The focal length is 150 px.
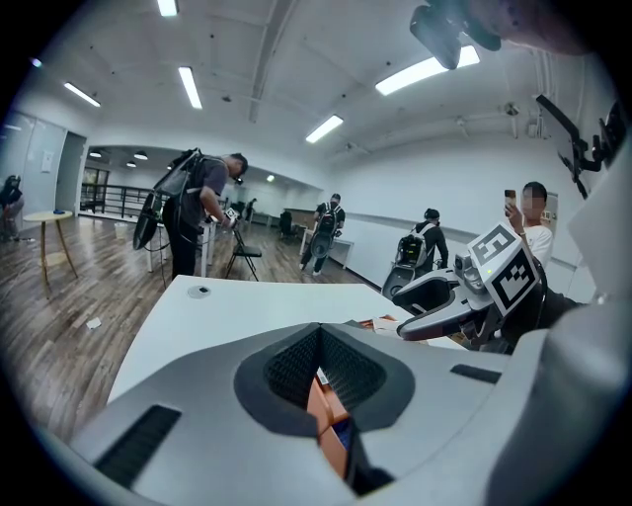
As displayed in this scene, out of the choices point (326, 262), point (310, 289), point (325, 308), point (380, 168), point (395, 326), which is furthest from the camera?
point (326, 262)

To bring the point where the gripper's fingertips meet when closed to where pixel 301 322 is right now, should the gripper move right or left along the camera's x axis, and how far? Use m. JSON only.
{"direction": "left", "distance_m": 0.051}

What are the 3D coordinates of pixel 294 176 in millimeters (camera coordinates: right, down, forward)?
(-706, -2197, 4115)

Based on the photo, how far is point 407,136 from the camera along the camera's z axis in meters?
2.179

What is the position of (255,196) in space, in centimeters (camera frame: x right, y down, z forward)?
(-215.5, -185.6, 469.0)

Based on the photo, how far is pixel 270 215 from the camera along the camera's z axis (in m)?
5.062

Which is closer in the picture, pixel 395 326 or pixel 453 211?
pixel 395 326

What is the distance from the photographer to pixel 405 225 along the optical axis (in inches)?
95.33

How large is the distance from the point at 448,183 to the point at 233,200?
552.4cm

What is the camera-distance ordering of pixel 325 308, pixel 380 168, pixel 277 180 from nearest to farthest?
pixel 325 308, pixel 380 168, pixel 277 180

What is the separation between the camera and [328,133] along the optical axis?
121.41 inches

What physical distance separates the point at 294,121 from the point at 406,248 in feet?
12.193

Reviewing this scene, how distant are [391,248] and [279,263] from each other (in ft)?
7.330

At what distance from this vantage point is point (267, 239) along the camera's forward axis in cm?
477.3

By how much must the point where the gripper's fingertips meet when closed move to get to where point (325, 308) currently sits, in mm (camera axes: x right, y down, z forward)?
(13, 127, 334)

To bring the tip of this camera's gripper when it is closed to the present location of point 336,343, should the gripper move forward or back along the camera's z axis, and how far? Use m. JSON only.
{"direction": "back", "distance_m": 0.024}

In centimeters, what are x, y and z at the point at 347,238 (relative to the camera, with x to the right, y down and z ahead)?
(72.4, -30.6, 375.3)

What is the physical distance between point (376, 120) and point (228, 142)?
11.527 feet

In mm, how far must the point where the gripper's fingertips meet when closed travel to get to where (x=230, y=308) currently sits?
321

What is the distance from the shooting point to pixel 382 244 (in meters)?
2.824

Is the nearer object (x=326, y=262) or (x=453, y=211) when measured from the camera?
(x=453, y=211)

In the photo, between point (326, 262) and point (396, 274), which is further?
point (326, 262)

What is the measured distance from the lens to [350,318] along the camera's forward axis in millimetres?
417

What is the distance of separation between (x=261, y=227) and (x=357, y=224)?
11.123 feet

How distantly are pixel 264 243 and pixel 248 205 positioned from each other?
1.604 metres

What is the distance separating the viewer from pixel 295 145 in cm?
372.4

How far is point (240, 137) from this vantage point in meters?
3.065
